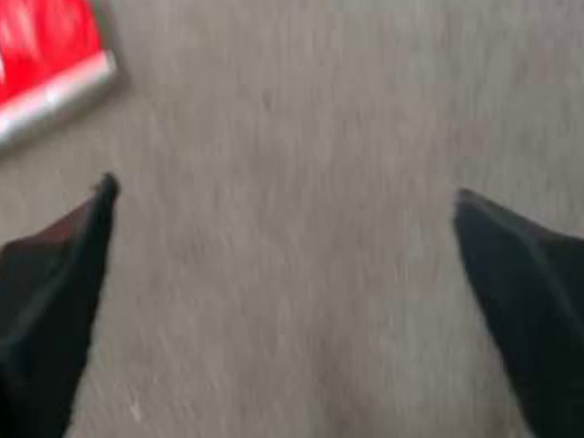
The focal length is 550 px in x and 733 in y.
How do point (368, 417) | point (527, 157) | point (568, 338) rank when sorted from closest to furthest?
1. point (568, 338)
2. point (368, 417)
3. point (527, 157)

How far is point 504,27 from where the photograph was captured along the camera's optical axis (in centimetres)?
31.2

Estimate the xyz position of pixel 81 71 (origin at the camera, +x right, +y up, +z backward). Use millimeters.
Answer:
(-116, 61, -289)

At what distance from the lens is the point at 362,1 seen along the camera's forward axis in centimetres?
32.2

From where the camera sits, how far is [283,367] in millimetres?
237

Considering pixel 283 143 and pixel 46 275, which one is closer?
pixel 46 275

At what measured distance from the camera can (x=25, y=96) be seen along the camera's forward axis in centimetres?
27.6

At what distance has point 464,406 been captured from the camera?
0.242 metres

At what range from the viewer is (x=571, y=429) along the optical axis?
9.1 centimetres

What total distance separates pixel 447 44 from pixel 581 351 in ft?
0.787

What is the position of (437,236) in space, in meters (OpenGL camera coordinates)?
(0.067, -0.006, -0.261)

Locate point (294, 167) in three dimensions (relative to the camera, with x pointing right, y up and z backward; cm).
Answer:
(0.0, 1.9, -27.5)

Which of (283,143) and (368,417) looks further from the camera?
(283,143)

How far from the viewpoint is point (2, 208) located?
265 millimetres

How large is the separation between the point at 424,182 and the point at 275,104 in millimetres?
82

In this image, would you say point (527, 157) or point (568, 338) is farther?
point (527, 157)

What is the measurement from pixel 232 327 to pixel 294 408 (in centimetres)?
3.8

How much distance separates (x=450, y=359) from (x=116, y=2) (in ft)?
0.789

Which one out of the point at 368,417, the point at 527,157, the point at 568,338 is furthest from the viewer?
the point at 527,157

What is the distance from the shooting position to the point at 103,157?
0.911 ft

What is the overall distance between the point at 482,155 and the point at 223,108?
13.3cm

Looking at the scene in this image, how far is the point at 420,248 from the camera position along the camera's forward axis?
10.18 inches

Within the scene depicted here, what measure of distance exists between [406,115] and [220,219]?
10.5 centimetres
